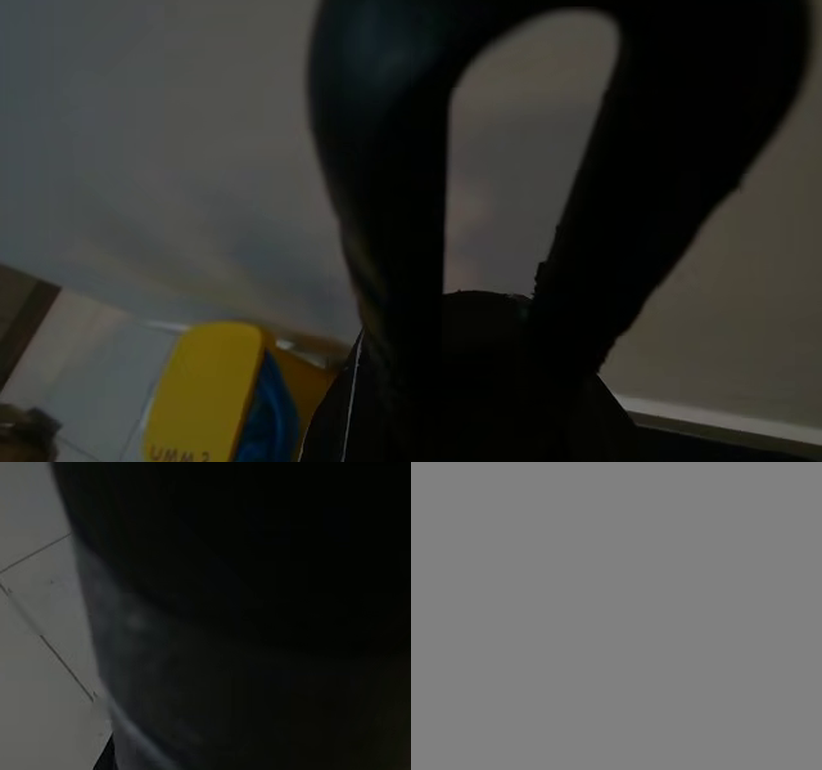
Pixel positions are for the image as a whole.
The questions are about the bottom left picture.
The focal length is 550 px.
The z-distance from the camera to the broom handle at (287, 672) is 4 centimetres.
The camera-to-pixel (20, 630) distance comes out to 98 centimetres.
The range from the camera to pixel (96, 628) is 6 centimetres.
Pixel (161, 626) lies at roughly 5 centimetres from the camera.
